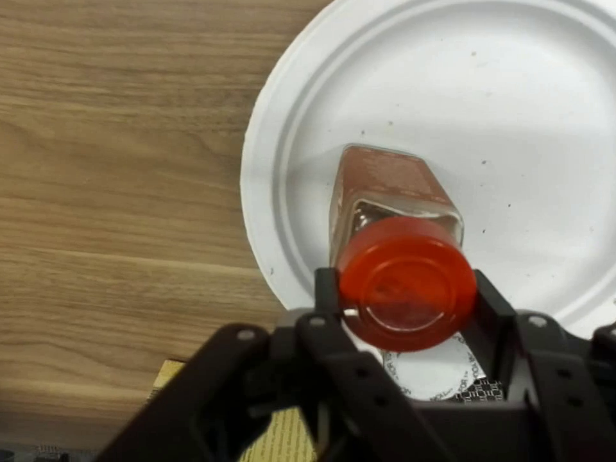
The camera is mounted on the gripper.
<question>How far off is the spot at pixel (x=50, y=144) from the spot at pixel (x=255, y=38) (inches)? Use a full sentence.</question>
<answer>In the real scene, the spot at pixel (x=255, y=38) and the spot at pixel (x=50, y=144) are separated by 4.9 in, point to point.</answer>
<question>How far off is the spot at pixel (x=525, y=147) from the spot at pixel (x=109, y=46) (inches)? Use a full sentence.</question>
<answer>In the real scene, the spot at pixel (x=109, y=46) and the spot at pixel (x=525, y=147) are separated by 8.2 in, point to point.</answer>
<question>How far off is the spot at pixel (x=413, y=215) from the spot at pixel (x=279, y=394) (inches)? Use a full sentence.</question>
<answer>In the real scene, the spot at pixel (x=279, y=394) and the spot at pixel (x=413, y=215) are separated by 3.0 in, point to point.</answer>
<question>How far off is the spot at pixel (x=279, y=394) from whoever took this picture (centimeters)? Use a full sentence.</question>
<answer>The estimated depth of the spot at pixel (x=279, y=394) from the camera is 11.7 cm.</answer>
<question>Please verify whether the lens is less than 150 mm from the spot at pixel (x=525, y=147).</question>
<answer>No.</answer>
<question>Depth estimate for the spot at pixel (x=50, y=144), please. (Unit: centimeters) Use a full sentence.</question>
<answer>Seen from the camera, the spot at pixel (x=50, y=144) lies at a depth of 25.0 cm.</answer>
